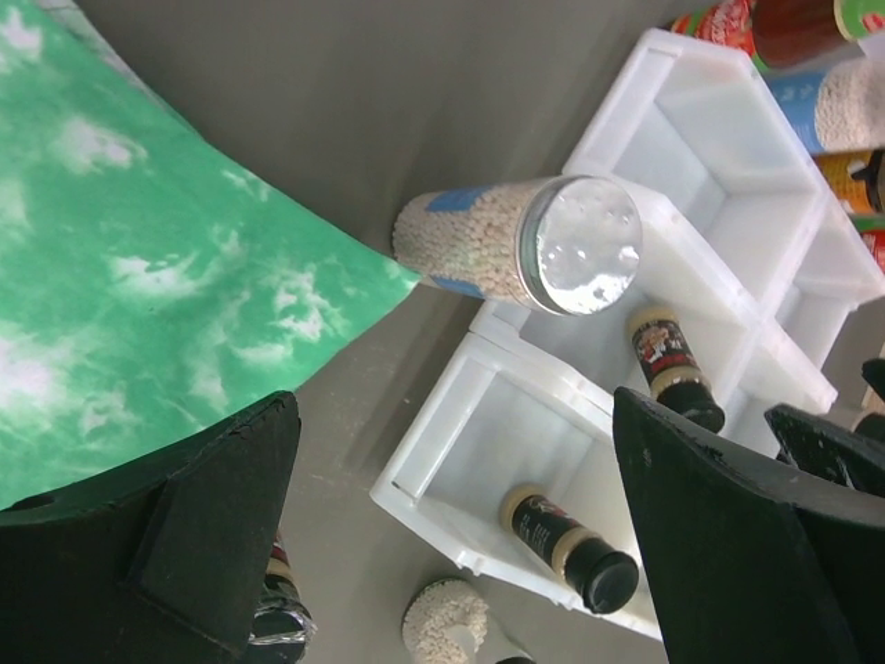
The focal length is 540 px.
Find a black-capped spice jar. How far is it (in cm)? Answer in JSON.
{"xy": [603, 574], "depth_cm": 32.0}
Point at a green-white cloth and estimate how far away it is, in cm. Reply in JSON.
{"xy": [173, 293], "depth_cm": 26.1}
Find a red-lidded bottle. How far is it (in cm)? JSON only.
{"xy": [781, 33], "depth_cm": 32.8}
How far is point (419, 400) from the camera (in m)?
0.36
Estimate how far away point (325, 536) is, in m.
0.35
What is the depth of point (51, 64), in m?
0.21
